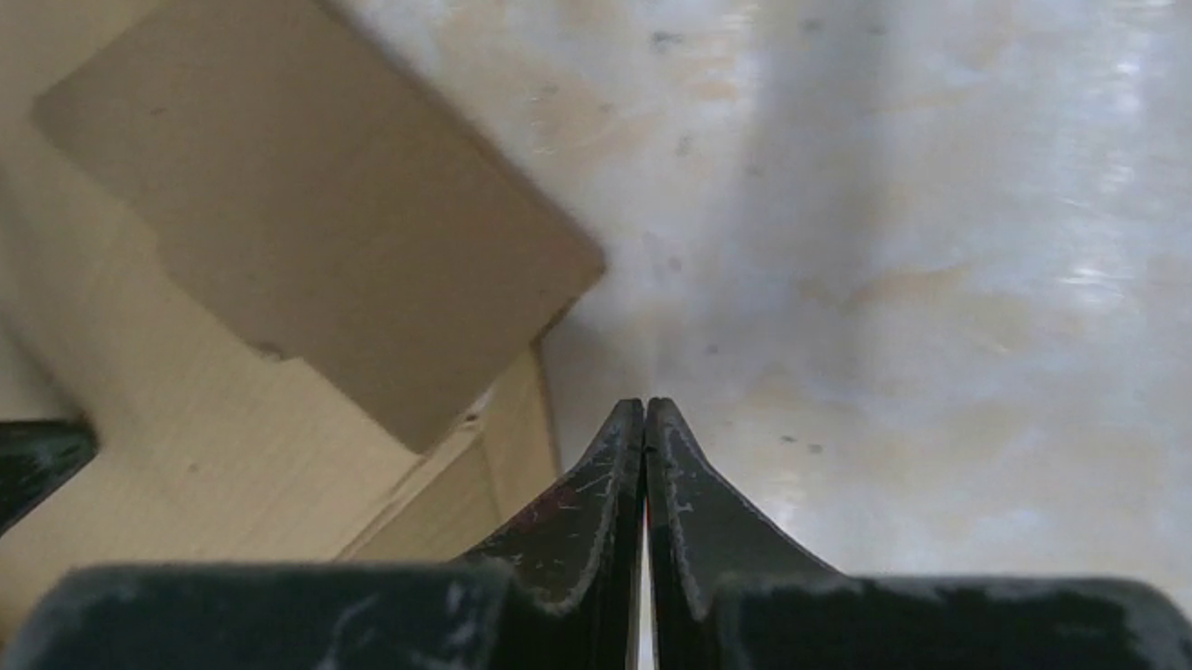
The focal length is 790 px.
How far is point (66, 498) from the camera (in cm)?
24.3
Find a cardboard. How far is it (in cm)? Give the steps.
Location: (358, 238)
Edges: (133, 31), (500, 368)
Span in pixels = sqrt((500 - 133)**2 + (368 - 31)**2) = 498 px
True span ~ 9.7 cm
Distance from the camera = focal length * true span / span in pixels = 790 * 9.7 / 498 = 15.4 cm
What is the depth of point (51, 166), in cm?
18.2
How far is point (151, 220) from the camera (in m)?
0.166
